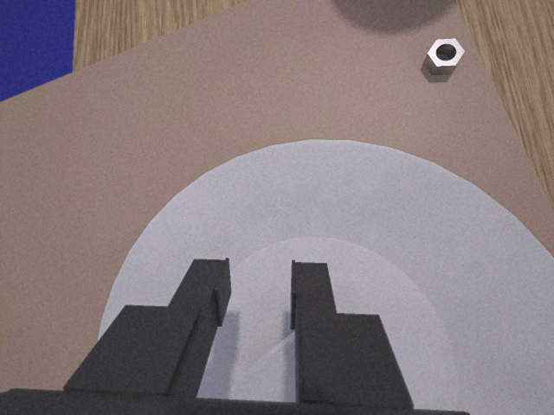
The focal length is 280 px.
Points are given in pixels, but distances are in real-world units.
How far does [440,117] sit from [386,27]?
0.066 metres

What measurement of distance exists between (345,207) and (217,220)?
2.79 inches

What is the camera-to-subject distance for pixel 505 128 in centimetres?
14.8

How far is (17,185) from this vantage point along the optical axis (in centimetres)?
20.4

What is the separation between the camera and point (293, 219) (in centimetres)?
15.4

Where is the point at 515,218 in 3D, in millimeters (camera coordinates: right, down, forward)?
(105, 5, 122)

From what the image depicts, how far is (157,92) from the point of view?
0.193 metres

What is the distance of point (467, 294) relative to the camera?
5.16 inches

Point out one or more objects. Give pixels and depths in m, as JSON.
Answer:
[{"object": "nut", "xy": [444, 49], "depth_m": 0.156}, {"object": "block", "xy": [270, 375], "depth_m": 0.130}, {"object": "plate", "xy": [381, 258], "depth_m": 0.146}]

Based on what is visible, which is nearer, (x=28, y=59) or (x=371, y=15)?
(x=371, y=15)

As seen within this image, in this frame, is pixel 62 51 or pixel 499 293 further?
pixel 62 51

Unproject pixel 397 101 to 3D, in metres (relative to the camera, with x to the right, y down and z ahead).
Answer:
(0.070, -0.062, 0.161)

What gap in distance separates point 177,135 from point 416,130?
0.487 ft

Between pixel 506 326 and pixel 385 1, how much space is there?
0.626 feet

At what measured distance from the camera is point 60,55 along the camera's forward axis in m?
1.398

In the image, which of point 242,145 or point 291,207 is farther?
point 242,145

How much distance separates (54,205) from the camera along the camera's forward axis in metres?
0.195

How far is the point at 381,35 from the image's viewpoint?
169 millimetres
